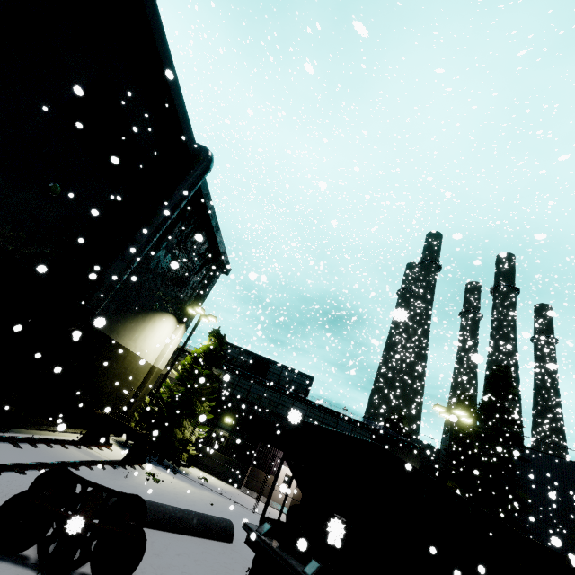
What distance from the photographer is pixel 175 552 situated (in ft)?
27.0

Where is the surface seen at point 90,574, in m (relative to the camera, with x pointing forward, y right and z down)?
(5.86, -4.02, 5.85)

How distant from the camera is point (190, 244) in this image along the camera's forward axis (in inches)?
843

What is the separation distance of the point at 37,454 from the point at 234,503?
9.87 metres

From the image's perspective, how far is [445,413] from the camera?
20.2 metres

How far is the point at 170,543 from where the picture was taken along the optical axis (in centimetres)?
866

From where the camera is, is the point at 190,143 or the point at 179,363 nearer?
the point at 190,143

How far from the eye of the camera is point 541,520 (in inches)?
1065

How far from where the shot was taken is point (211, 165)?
1695 centimetres

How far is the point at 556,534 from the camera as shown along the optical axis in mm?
26250

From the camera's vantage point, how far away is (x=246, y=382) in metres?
25.0

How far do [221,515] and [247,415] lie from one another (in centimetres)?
1010

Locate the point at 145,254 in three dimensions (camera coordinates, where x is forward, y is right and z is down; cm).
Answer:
(1711, -842, -195)

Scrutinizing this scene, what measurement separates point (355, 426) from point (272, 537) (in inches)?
700

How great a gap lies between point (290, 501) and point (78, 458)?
16880 millimetres

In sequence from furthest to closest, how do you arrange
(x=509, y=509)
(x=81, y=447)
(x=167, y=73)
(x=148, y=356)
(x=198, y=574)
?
(x=509, y=509)
(x=148, y=356)
(x=81, y=447)
(x=198, y=574)
(x=167, y=73)

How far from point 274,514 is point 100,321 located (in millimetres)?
19615

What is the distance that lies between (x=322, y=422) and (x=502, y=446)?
725 inches

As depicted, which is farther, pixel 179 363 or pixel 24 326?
pixel 179 363

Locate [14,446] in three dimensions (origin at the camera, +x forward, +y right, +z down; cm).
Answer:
(1010, -958, 557)

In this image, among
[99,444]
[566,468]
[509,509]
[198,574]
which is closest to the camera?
[198,574]

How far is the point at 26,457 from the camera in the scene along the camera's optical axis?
9688mm

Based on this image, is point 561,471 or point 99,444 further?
point 561,471
